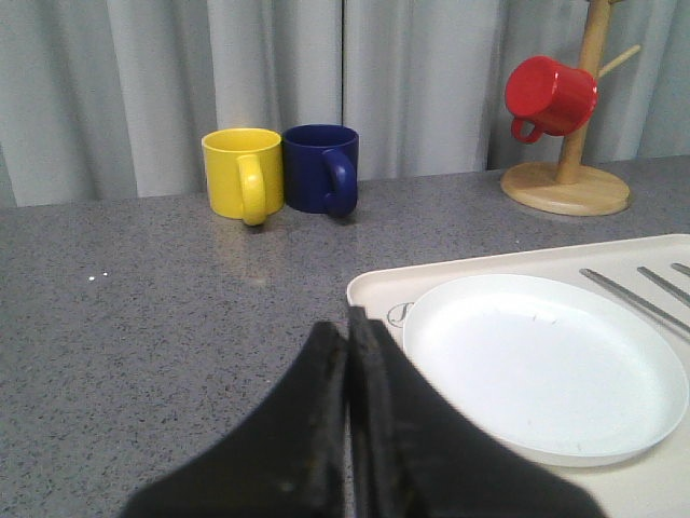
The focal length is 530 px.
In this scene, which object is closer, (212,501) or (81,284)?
(212,501)

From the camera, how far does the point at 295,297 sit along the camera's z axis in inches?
18.06

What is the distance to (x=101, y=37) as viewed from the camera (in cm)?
58.8

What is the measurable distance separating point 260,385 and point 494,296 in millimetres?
206

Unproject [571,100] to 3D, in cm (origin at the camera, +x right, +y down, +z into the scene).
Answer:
(23.1, -13.7, 54.3)

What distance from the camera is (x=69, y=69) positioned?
1.967ft

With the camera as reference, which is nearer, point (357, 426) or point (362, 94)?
point (357, 426)

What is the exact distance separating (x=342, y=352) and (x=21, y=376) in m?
0.361

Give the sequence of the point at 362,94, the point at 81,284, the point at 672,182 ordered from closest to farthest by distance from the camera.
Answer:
the point at 81,284 < the point at 362,94 < the point at 672,182

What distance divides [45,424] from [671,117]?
0.841m

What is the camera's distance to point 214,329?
0.418 meters

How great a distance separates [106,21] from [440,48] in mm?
378

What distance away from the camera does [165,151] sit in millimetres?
633

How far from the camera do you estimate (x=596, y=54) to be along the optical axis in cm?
57.4

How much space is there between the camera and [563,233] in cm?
56.1

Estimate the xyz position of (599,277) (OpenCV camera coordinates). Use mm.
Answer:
(229, 39, 480)

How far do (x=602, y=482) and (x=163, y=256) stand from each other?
409 millimetres

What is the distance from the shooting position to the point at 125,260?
514 mm

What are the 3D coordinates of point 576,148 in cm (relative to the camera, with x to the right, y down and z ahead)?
(27.2, -10.2, 62.9)

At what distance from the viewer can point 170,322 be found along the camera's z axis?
428mm

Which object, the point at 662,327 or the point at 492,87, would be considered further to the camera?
the point at 492,87

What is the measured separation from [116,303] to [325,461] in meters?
0.432

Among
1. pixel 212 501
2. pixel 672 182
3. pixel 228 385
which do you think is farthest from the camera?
pixel 672 182
